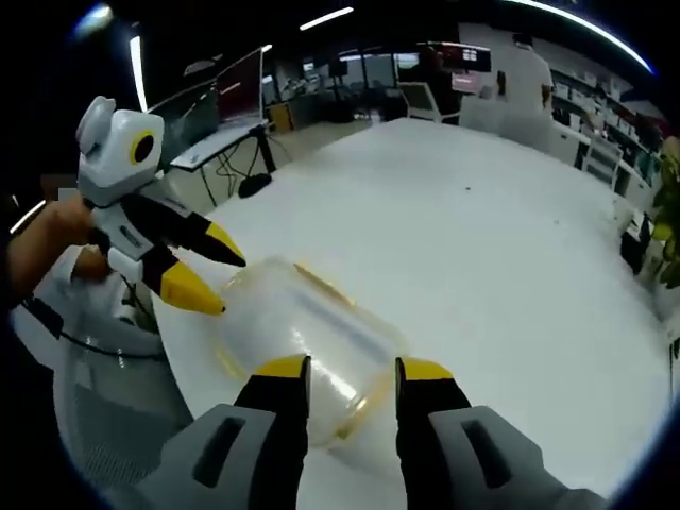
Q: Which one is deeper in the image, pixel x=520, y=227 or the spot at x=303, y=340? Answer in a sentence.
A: Of the pair the spot at x=303, y=340 and pixel x=520, y=227, the one farther out is pixel x=520, y=227.
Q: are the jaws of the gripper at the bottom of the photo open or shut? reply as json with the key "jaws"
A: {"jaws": "open"}
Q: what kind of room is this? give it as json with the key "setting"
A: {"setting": "office or lab"}
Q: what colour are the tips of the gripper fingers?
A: yellow
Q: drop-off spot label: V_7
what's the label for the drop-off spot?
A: the drop-off spot is labelled V_7.
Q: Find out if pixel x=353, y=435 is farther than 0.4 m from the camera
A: No.
